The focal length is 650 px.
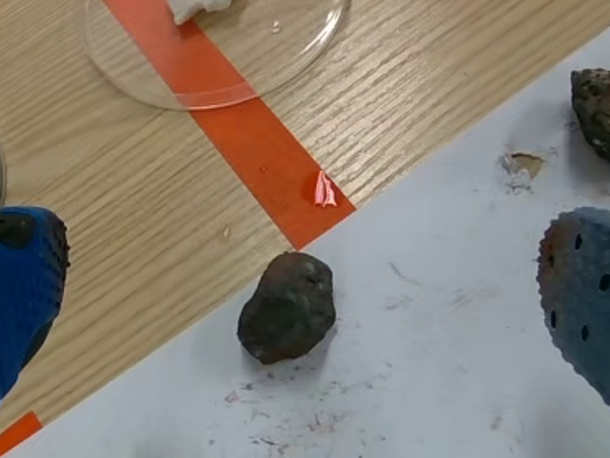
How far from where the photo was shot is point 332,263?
0.172 meters

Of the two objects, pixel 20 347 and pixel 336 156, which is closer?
pixel 20 347

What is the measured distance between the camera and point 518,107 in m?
0.184

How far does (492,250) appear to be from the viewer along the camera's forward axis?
0.169m

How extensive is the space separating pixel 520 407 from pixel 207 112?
0.391 ft

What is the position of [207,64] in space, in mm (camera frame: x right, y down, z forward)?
(-31, -52, 204)

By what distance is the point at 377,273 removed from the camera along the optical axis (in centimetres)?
17.0

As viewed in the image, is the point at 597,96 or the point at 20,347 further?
the point at 597,96

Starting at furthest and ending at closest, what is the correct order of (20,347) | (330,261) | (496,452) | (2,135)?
1. (2,135)
2. (330,261)
3. (496,452)
4. (20,347)

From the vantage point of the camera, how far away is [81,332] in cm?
17.3

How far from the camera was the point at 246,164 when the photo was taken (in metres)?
0.188

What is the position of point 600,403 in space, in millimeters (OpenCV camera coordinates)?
(67, 40, 152)

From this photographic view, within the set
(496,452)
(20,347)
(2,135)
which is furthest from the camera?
(2,135)

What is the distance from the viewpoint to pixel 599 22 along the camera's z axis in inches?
7.62

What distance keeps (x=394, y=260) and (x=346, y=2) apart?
8.9 cm

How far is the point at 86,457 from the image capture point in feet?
0.517

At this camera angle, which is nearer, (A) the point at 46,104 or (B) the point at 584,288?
(B) the point at 584,288

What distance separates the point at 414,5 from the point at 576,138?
0.211 ft

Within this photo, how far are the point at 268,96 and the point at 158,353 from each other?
0.083 metres

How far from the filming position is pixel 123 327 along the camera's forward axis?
0.172m

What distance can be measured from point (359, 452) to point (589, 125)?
0.097 metres

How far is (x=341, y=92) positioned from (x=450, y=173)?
0.041 meters

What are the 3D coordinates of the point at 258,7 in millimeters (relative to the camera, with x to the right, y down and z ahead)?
(-16, -72, 211)
